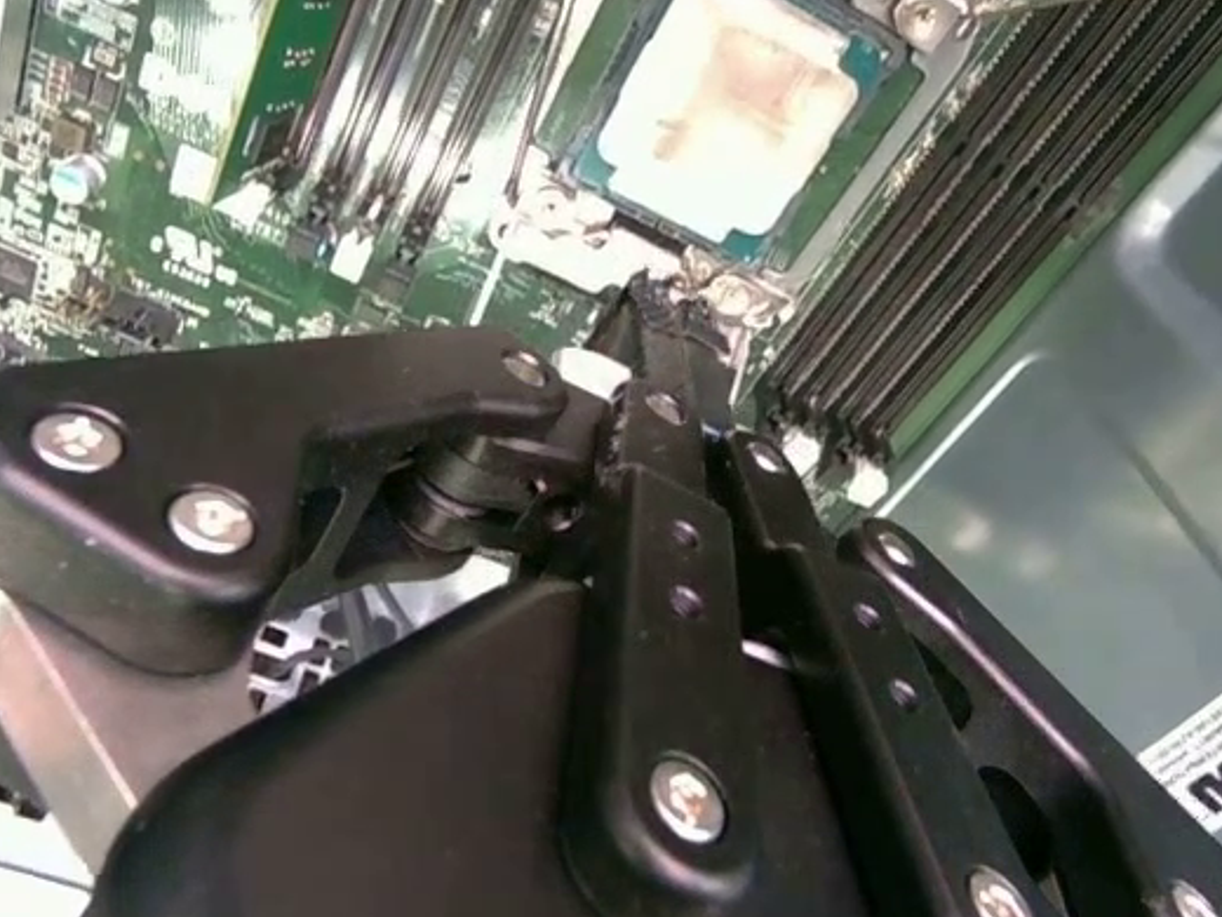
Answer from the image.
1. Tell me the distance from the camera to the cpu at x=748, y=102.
about 0.188m
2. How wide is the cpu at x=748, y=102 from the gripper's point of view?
about 0.043m
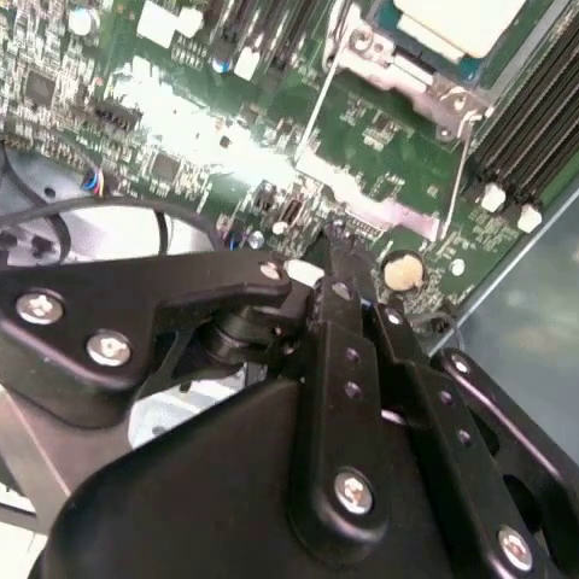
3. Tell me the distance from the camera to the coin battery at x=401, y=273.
about 0.236m
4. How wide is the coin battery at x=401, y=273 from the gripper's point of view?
about 0.021m
